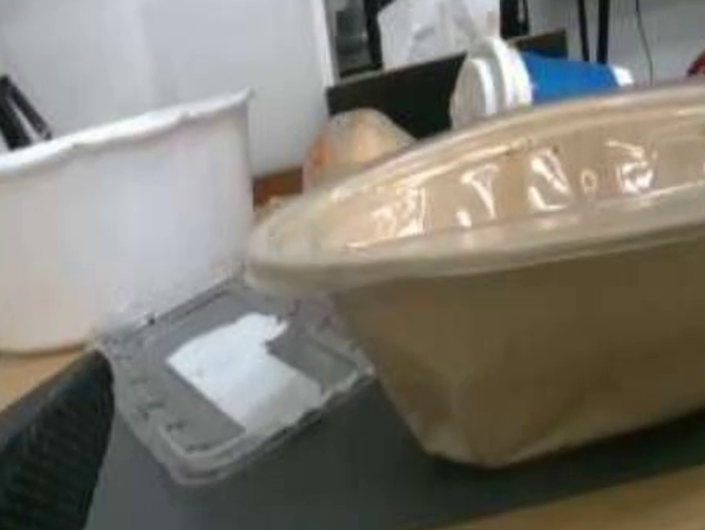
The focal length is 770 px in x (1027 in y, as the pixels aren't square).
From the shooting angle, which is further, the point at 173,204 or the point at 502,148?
the point at 173,204

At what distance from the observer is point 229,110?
1.579 feet

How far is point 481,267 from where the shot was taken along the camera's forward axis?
17.9cm

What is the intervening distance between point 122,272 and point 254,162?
1.168 feet

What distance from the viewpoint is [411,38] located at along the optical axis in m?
0.751

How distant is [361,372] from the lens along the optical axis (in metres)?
0.307

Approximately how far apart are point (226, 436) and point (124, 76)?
57.8 cm

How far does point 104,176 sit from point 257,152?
0.375m

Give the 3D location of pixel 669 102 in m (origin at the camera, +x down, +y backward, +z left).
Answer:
(-0.046, -0.291, -0.123)

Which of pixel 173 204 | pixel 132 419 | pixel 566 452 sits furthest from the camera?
pixel 173 204

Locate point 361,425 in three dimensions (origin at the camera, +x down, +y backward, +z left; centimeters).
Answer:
(4.5, -28.2, -0.4)

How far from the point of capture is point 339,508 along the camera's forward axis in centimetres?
23.7

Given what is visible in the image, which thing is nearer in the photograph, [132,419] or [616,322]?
[616,322]

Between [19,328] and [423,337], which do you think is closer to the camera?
[423,337]

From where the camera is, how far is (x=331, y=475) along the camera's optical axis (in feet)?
0.838

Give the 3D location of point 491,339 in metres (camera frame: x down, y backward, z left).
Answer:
(0.015, -0.201, -0.037)

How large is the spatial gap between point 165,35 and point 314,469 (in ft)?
2.004

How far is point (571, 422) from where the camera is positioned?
0.222 meters

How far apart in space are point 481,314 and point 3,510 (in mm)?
134

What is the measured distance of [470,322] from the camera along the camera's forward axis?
0.650ft

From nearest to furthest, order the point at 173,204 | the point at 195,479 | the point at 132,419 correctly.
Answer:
the point at 195,479 < the point at 132,419 < the point at 173,204

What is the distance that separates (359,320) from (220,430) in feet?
0.366

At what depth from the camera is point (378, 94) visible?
694 millimetres
